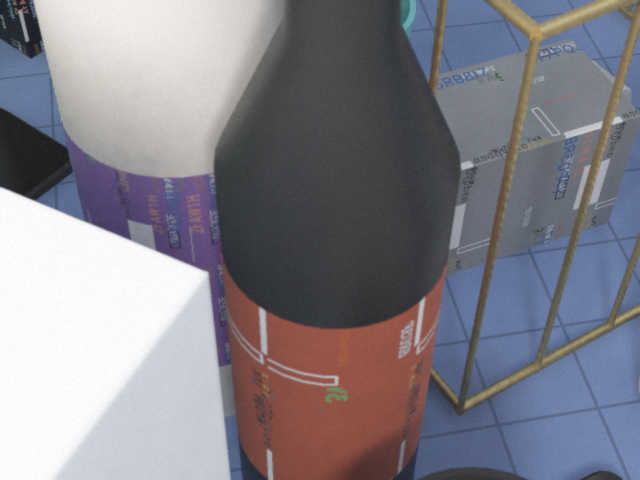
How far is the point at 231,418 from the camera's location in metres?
0.478

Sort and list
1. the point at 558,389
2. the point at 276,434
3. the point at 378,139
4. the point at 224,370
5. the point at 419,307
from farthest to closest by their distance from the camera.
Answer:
the point at 558,389
the point at 224,370
the point at 276,434
the point at 419,307
the point at 378,139

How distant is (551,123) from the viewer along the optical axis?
1.630 ft

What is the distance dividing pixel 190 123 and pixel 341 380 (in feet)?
0.320

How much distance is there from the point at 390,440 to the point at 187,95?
148 mm

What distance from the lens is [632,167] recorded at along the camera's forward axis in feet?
1.929

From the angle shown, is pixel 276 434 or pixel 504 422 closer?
pixel 276 434

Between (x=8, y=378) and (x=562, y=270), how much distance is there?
320mm

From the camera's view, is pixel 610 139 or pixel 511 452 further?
pixel 610 139

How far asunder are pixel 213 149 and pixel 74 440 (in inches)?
8.38

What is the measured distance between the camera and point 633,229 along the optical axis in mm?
557

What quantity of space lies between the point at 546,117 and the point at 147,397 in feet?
1.207

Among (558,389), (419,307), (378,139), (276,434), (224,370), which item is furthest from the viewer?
(558,389)

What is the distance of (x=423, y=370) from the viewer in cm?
37.3

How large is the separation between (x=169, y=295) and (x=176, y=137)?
0.609 ft

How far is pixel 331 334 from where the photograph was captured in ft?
1.073

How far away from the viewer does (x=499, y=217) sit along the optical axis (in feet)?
1.247

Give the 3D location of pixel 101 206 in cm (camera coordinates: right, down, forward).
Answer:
(-8.0, -1.2, 38.6)

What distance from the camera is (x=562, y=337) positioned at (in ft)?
1.672

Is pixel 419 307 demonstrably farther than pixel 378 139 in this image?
Yes

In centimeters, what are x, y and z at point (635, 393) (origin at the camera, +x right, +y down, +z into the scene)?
(14.6, 7.1, 48.9)

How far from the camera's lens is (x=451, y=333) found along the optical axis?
0.511m

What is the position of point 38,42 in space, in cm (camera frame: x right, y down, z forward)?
(-17.2, -12.0, 64.2)
